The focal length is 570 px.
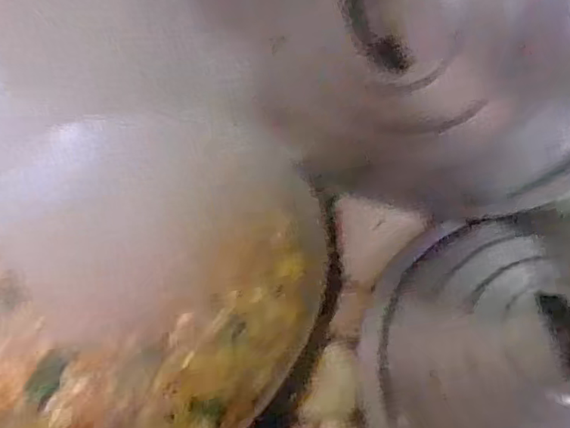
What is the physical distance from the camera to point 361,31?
0.618 metres

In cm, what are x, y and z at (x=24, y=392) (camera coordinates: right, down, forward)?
(-31.7, 22.7, 84.0)

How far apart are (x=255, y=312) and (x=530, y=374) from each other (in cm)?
38.3

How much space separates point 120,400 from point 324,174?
0.387m

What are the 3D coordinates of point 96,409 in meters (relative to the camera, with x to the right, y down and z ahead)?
(-0.223, 0.244, 0.802)

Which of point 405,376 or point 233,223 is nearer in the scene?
point 405,376

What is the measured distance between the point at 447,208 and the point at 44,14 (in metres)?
0.822

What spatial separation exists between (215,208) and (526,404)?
1.784ft

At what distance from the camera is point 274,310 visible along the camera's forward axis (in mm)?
837

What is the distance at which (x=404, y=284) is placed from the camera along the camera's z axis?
2.517 ft

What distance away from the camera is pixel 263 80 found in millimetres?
790

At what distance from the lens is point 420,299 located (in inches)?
29.21

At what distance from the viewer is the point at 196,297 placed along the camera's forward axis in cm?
92.1

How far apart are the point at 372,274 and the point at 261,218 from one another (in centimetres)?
20.9

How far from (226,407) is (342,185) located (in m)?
0.325

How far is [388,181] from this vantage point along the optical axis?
2.581 feet

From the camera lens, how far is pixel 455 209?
789mm

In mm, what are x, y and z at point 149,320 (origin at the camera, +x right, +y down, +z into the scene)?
(-186, 155, 920)

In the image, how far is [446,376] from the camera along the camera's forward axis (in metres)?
0.665

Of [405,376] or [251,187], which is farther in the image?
[251,187]
